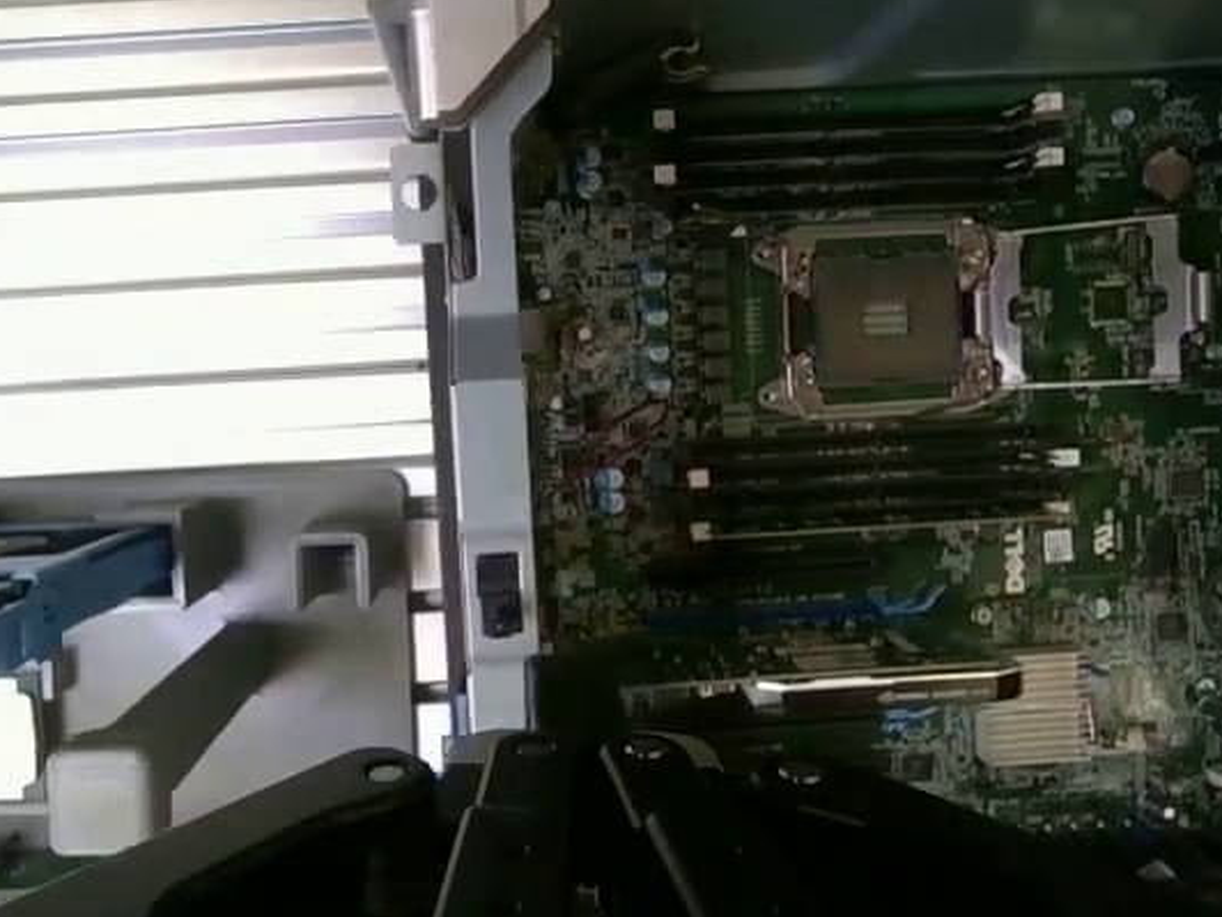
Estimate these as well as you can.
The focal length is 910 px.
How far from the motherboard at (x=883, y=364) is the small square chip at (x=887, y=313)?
2.0 cm
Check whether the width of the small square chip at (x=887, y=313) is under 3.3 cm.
No
